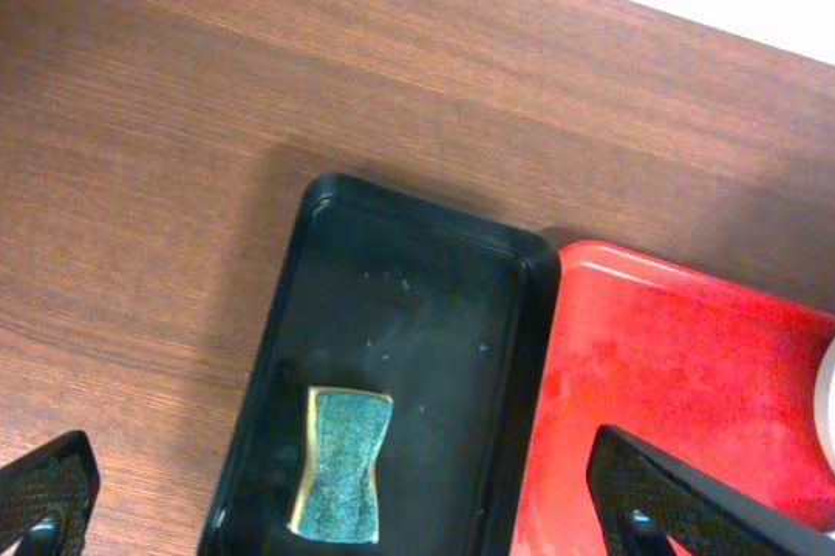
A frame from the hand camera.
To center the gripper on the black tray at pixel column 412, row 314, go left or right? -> Right
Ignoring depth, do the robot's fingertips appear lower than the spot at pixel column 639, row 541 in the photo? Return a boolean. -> False
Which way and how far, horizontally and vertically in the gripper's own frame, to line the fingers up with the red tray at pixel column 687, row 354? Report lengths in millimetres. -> 270 millimetres to the right; 154 millimetres down
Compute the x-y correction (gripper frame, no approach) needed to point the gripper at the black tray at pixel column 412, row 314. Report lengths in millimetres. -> 48 millimetres to the right; 112 millimetres down
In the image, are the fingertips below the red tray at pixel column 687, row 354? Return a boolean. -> True
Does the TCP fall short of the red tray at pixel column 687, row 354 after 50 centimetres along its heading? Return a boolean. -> False
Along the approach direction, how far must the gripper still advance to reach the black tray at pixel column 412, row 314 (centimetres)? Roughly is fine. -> 25 centimetres
